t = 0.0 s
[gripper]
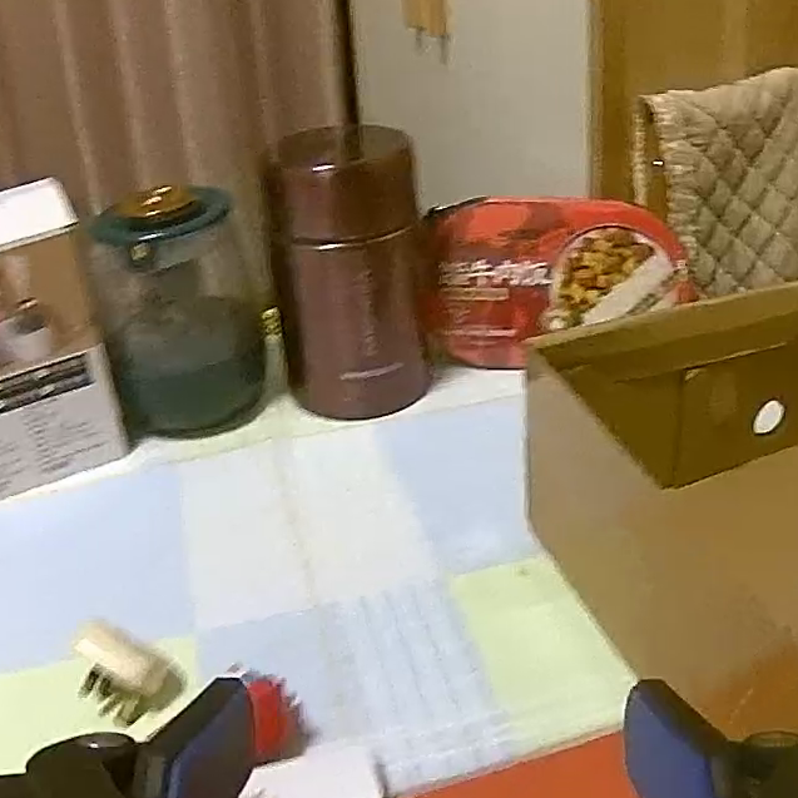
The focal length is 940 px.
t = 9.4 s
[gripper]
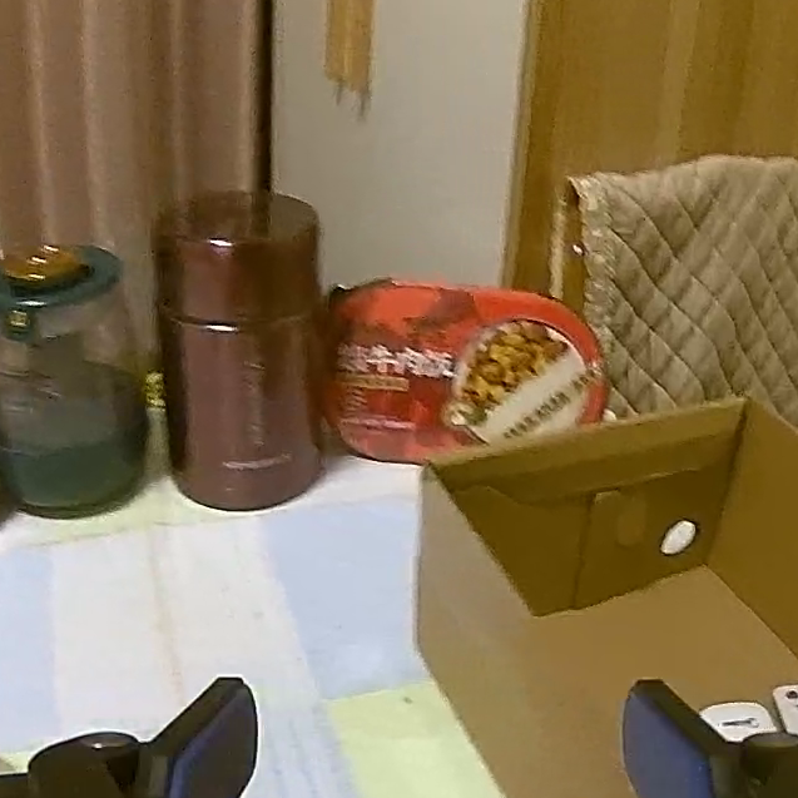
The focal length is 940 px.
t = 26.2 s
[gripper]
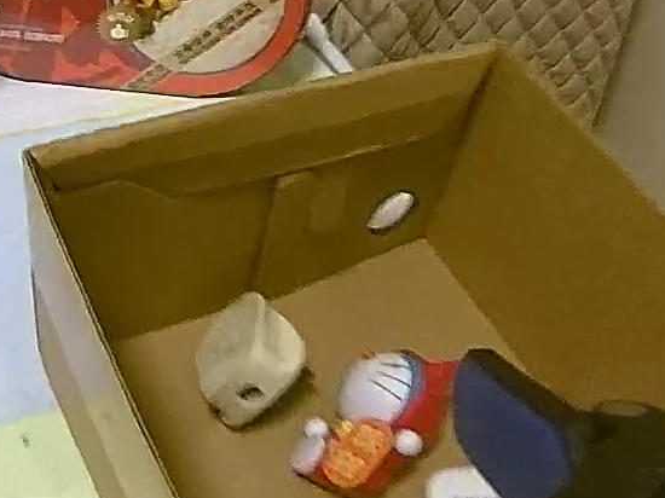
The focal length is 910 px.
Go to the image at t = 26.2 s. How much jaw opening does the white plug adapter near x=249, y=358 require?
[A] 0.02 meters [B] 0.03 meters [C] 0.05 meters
[C]
